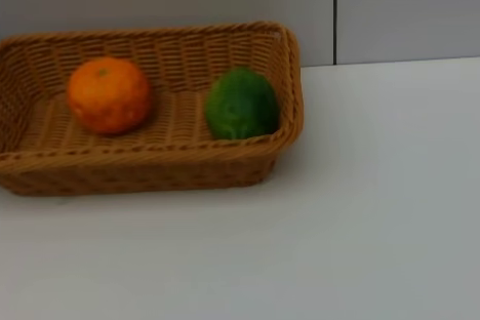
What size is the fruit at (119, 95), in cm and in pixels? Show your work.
Actual size ≈ 7.1 cm
Endpoints: (68, 95), (151, 95)
Apparent size = 151 - 68 = 83 px
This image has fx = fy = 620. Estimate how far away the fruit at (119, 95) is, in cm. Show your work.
Distance = focal length * actual size / apparent size = 620 * 7.1 / 83 = 53.0 cm
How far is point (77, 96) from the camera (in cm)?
54.7
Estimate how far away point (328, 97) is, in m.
0.631
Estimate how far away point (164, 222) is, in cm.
51.7
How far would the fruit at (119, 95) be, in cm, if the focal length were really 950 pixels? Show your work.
Distance = focal length * actual size / apparent size = 950 * 7.1 / 83 = 81.3 cm
